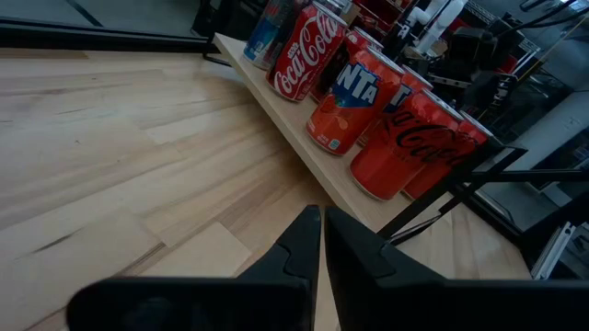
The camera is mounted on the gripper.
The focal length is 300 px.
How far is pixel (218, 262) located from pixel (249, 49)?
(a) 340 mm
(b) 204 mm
a
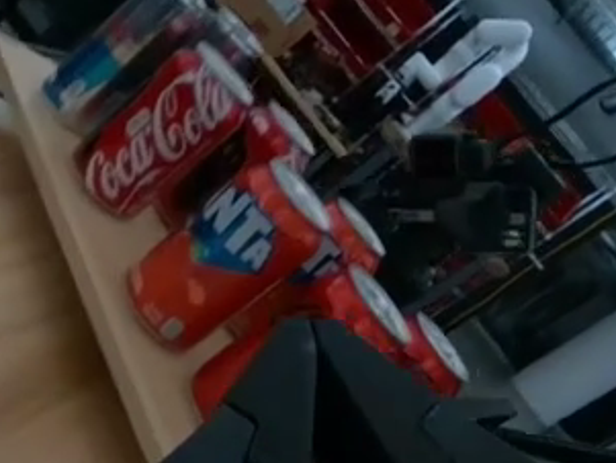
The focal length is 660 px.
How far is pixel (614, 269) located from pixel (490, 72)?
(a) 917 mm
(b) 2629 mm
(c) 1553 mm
b
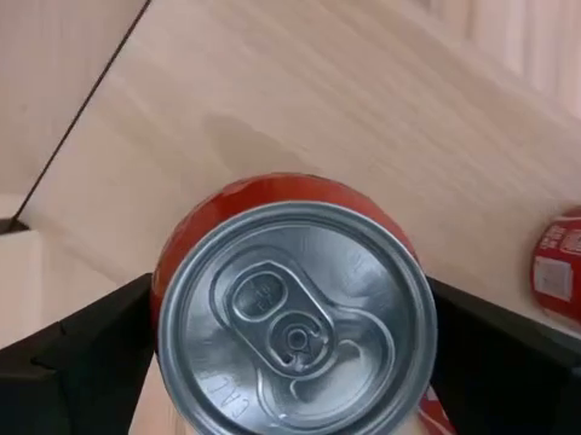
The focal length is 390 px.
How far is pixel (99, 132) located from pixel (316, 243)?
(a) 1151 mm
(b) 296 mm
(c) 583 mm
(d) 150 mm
d
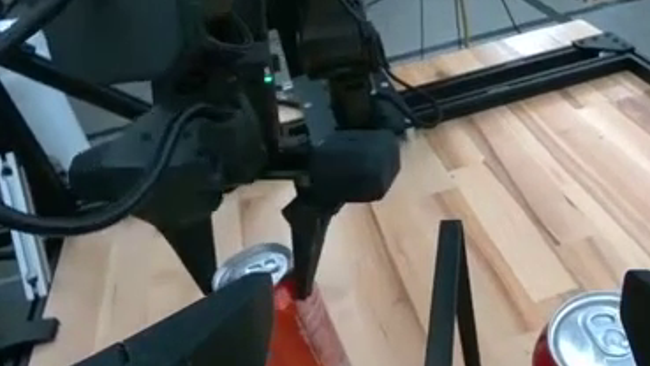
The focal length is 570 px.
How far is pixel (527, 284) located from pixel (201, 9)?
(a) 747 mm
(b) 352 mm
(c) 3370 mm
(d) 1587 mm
b
